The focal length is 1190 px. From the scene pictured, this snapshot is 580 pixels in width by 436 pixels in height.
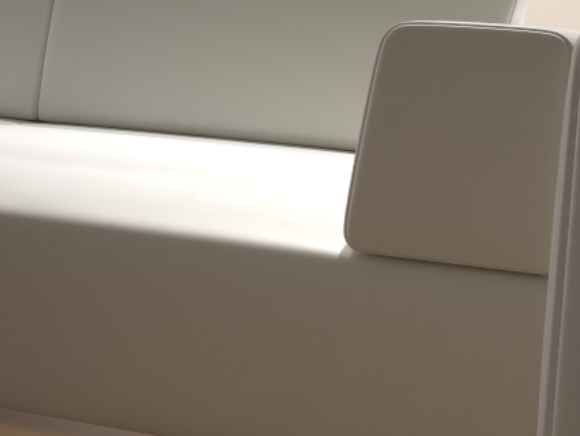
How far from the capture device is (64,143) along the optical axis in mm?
1495

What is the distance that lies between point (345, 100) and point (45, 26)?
50 centimetres

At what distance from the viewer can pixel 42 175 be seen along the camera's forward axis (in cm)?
127

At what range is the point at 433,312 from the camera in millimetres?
1017

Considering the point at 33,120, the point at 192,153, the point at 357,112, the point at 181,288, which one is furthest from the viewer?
the point at 33,120

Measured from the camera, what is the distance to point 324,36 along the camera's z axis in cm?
167

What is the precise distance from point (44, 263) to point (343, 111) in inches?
24.6

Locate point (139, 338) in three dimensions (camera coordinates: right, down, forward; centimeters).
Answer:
(-13, 11, 111)

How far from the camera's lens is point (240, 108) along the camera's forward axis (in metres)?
1.71

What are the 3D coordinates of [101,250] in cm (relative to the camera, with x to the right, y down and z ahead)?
(-17, 3, 112)

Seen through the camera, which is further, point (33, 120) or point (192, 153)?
point (33, 120)

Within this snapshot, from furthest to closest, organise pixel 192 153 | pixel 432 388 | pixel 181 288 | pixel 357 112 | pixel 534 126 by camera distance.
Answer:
pixel 357 112, pixel 192 153, pixel 181 288, pixel 432 388, pixel 534 126

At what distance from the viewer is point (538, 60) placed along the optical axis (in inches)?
37.7

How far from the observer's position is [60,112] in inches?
71.4

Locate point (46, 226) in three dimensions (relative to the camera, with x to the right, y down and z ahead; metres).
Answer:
(-0.23, 0.01, 1.15)

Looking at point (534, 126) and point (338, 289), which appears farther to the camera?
point (338, 289)

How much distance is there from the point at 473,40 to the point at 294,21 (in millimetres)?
739

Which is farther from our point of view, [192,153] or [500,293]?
[192,153]

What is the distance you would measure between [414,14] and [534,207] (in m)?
0.71

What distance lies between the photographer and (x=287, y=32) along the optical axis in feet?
5.54

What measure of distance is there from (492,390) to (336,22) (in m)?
0.78

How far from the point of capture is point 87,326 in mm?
1132

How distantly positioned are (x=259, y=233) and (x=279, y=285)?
56 millimetres
